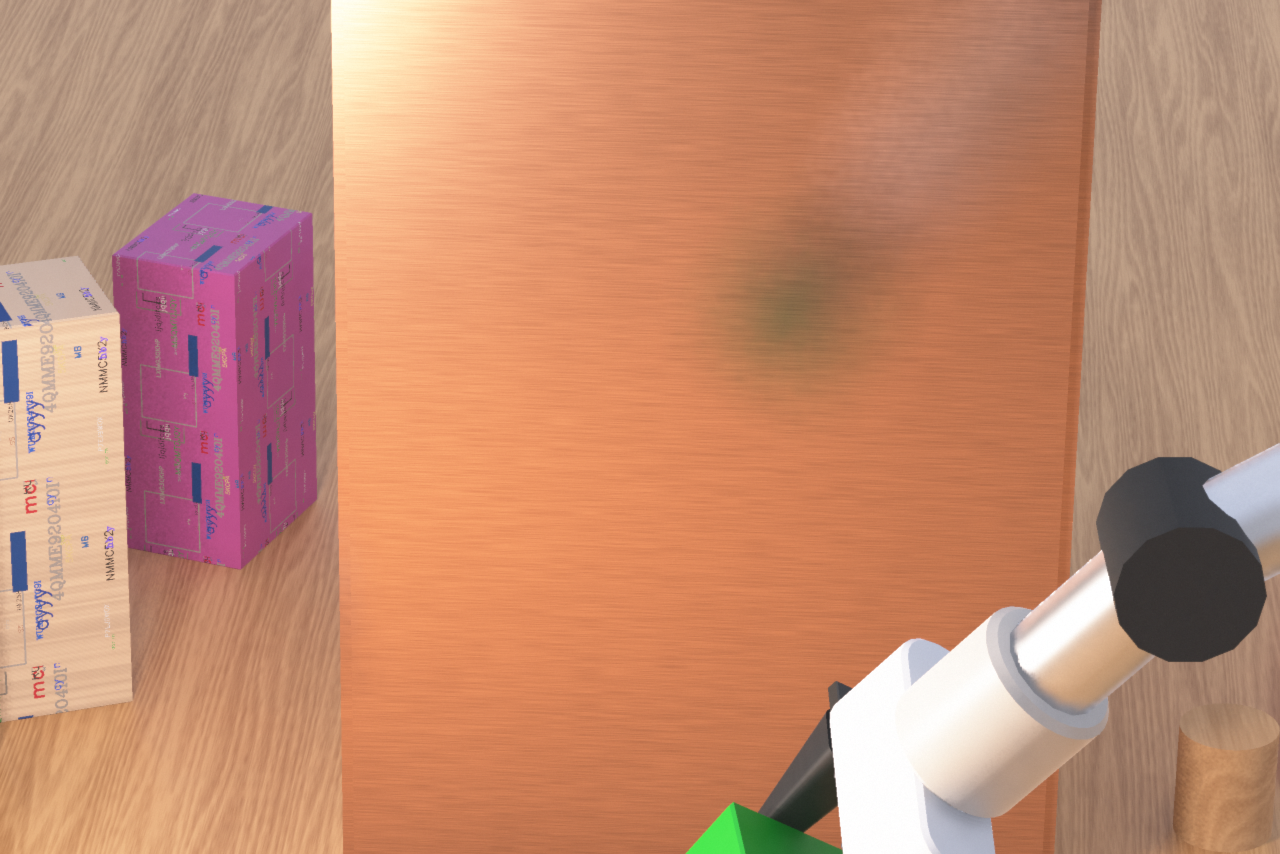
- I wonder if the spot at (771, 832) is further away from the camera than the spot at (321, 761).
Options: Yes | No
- No
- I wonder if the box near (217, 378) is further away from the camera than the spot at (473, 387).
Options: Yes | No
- Yes
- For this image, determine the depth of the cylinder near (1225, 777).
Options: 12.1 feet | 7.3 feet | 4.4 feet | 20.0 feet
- 7.3 feet
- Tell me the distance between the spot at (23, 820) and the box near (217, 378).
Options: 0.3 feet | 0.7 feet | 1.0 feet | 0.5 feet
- 1.0 feet
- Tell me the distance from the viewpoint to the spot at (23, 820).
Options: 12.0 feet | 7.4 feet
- 7.4 feet
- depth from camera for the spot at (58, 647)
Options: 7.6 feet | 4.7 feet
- 7.6 feet
